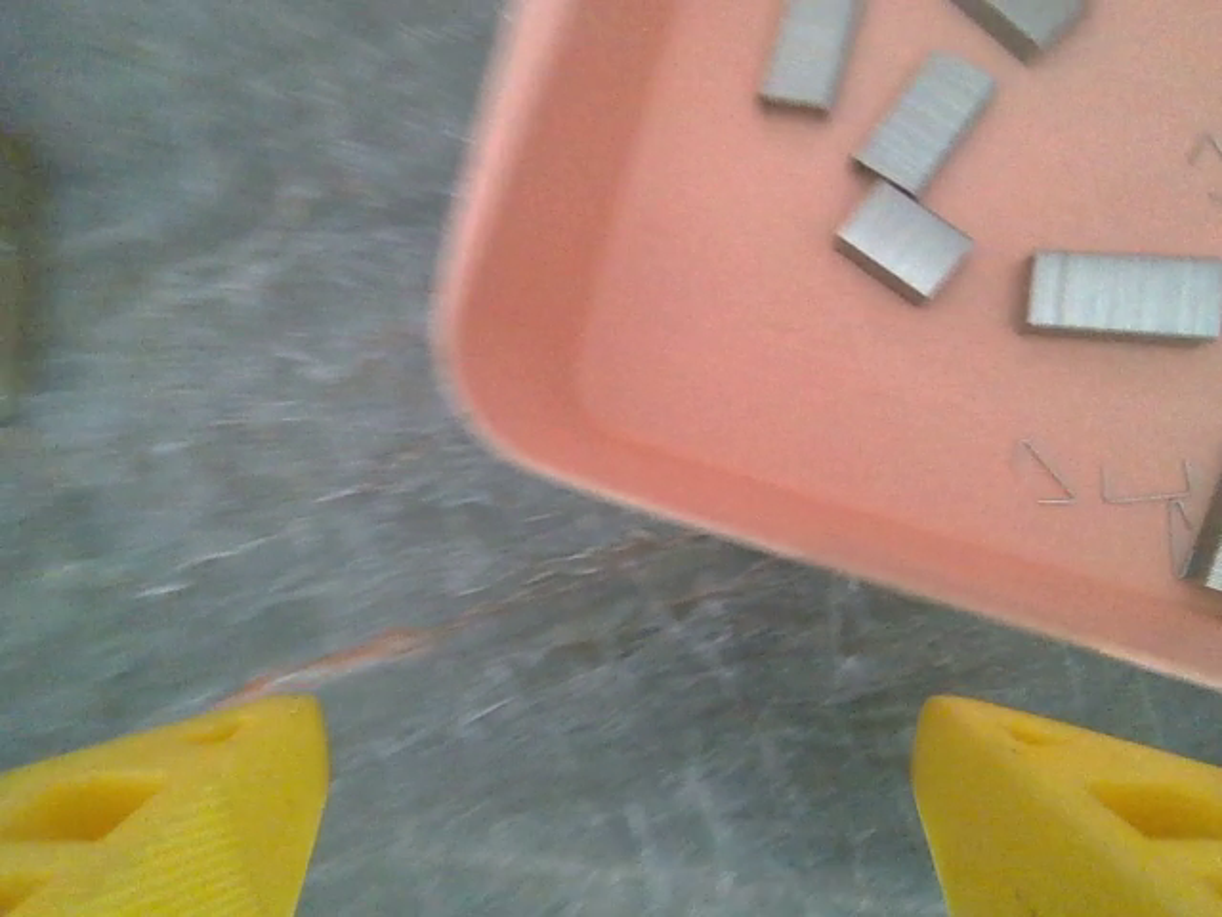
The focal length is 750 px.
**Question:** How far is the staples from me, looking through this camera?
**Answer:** ~4.9 inches

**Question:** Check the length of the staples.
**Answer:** ~0.9 inches

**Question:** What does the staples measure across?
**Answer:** ~0.5 inches

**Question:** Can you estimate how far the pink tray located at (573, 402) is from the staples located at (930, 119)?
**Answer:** ~3.0 inches

